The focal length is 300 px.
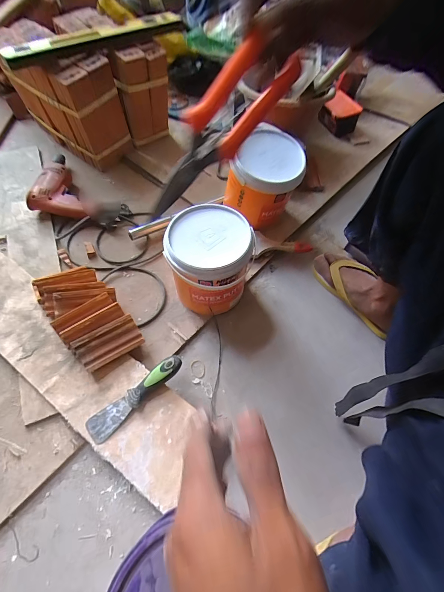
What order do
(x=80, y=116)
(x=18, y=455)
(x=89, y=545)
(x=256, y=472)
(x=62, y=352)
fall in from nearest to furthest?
(x=256, y=472) → (x=89, y=545) → (x=18, y=455) → (x=62, y=352) → (x=80, y=116)

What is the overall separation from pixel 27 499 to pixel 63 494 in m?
0.052

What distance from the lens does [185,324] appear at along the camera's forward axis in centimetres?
61.1

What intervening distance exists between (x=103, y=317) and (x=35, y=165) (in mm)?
536

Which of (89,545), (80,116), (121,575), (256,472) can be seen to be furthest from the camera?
(80,116)

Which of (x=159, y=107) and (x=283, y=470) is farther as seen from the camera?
(x=159, y=107)

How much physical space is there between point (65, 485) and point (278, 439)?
13.87 inches

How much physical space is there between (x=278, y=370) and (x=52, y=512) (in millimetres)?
430

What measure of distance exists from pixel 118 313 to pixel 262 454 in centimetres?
46.4

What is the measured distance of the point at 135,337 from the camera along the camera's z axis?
0.559 meters

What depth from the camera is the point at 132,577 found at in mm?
281

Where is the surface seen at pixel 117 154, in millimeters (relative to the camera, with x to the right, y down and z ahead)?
(-302, -408, 865)

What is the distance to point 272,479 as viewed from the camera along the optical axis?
138 mm

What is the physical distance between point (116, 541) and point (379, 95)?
1513 millimetres

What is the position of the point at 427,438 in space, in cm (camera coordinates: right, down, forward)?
(21.4, 14.9, 31.2)

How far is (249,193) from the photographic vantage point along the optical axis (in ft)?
2.042

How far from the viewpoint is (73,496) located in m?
0.469

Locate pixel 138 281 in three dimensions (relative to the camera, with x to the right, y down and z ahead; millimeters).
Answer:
(-184, -32, 662)

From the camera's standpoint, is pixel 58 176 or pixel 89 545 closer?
pixel 89 545

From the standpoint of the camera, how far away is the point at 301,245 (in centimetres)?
68.6

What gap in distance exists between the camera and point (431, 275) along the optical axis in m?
0.333

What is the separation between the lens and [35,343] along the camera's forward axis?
1.869ft
